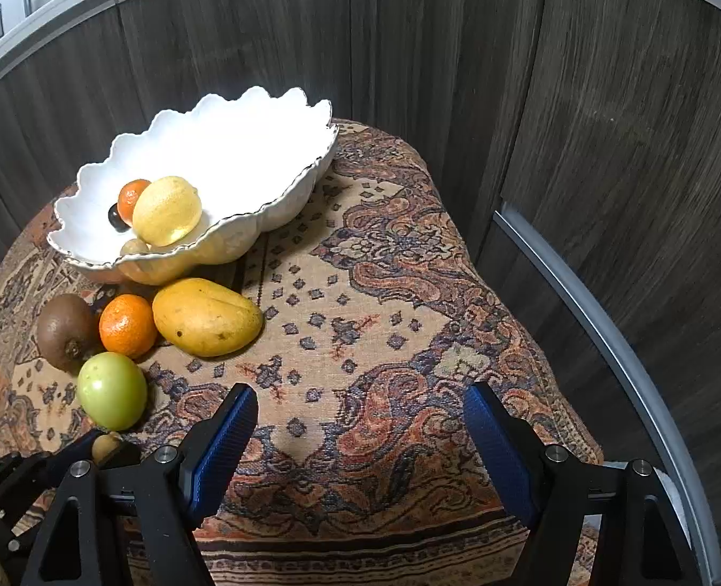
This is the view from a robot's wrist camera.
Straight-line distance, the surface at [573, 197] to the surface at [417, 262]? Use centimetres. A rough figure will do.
It's about 18 cm.

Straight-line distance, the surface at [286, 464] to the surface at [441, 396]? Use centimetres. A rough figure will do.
It's about 9 cm.

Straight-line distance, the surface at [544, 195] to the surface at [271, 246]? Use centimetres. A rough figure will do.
It's about 28 cm.

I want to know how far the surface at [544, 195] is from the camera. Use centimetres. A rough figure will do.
I'd estimate 30 cm.

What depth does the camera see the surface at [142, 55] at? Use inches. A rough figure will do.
About 14 in from the camera.

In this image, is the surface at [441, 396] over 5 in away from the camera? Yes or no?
Yes

